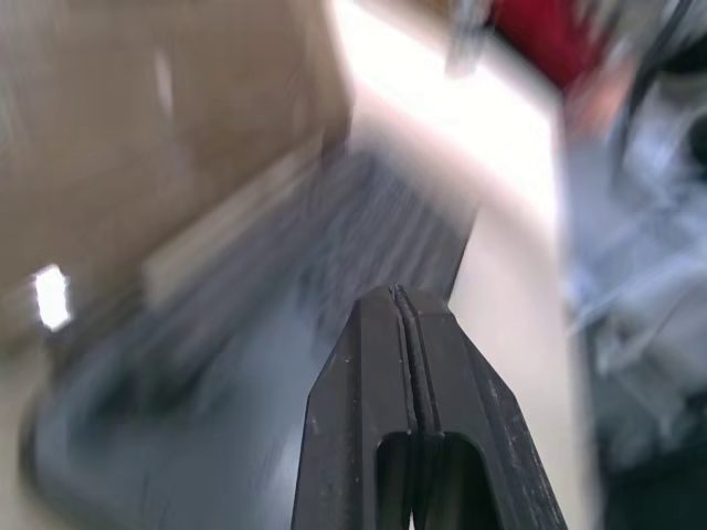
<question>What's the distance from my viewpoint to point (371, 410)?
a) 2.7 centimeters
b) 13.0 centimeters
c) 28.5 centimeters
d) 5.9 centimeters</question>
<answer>d</answer>
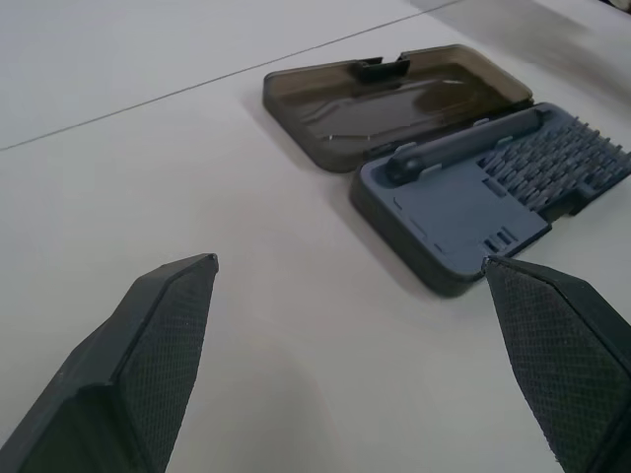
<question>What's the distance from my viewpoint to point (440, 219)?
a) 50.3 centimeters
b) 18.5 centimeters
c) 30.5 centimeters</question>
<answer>b</answer>
